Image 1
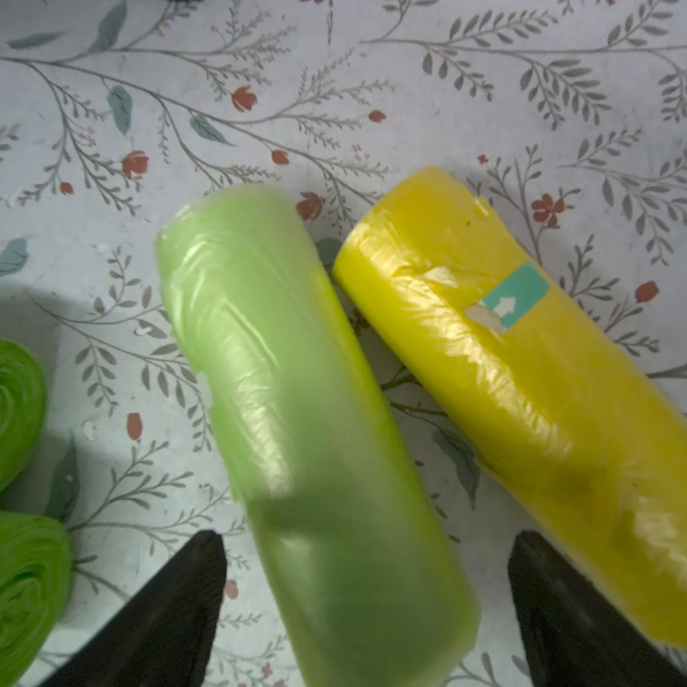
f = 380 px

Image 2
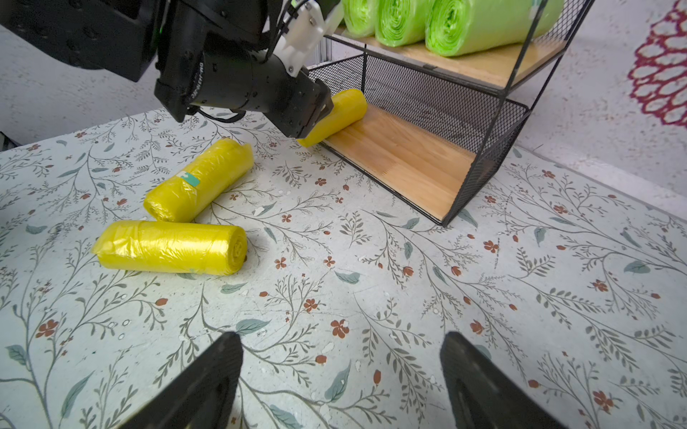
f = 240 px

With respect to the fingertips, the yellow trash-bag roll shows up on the left side of the frame.
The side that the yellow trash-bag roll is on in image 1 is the right.
